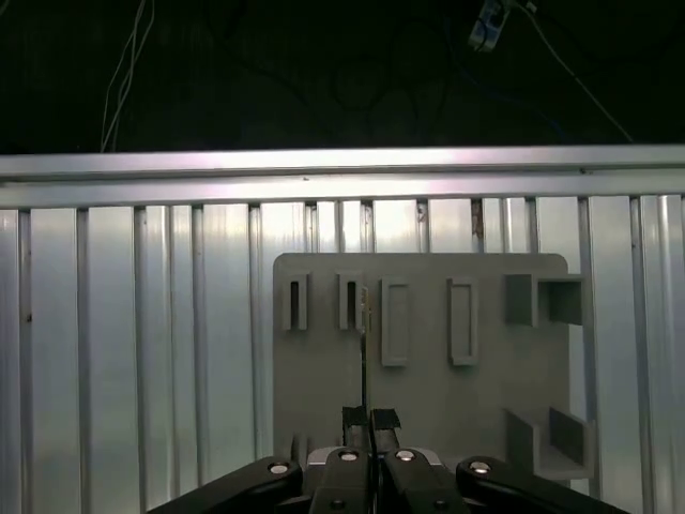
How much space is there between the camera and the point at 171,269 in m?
0.296

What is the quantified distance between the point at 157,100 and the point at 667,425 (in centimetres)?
121.8

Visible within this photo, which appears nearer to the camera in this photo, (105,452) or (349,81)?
(105,452)

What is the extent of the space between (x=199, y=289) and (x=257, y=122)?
91.9cm

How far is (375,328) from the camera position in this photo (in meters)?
0.286

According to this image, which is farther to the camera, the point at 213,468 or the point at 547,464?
the point at 213,468

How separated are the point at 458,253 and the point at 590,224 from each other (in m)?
0.102

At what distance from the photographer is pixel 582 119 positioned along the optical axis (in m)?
1.164

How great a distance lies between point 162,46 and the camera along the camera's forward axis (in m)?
1.124

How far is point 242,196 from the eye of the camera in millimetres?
299

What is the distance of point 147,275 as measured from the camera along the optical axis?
0.295 m

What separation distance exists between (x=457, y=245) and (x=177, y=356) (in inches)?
8.34

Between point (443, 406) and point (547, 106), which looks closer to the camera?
point (443, 406)

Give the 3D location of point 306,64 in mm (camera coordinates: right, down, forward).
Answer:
(-91, -532, 1131)

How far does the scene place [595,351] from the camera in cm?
30.6

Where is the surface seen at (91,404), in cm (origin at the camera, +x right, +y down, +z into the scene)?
(-17.2, 9.7, 29.0)

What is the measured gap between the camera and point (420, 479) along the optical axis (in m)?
0.103

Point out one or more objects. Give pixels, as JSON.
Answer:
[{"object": "ram", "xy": [364, 354]}]
